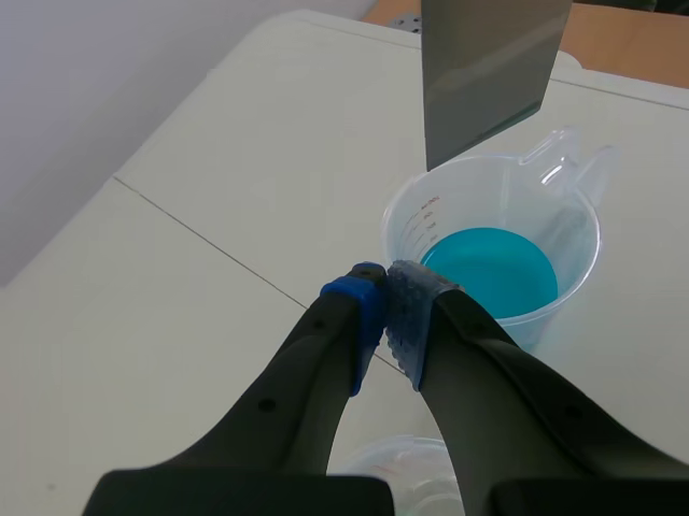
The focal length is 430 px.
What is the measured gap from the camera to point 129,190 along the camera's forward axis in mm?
435

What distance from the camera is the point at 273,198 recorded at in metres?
0.372

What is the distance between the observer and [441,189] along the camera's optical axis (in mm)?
242

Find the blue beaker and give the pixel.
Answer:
(497, 263)

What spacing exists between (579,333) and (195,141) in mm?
392

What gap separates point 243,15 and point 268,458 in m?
0.698

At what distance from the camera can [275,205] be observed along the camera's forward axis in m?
0.368

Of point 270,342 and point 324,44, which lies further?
point 324,44

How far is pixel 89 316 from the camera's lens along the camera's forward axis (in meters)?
0.374

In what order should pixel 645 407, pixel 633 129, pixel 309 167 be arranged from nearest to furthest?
pixel 645 407 < pixel 633 129 < pixel 309 167

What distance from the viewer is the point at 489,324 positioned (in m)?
0.094

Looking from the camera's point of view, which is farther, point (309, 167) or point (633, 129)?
point (309, 167)

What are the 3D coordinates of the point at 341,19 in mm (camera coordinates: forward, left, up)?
(461, 7, 271)

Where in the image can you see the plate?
(490, 67)

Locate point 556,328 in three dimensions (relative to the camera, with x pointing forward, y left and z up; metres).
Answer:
(0.255, -0.126, -0.038)

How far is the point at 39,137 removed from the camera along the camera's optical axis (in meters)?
0.503

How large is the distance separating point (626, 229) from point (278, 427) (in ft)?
0.926

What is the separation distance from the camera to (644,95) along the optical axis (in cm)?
31.0

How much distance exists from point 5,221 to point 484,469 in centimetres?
62.7
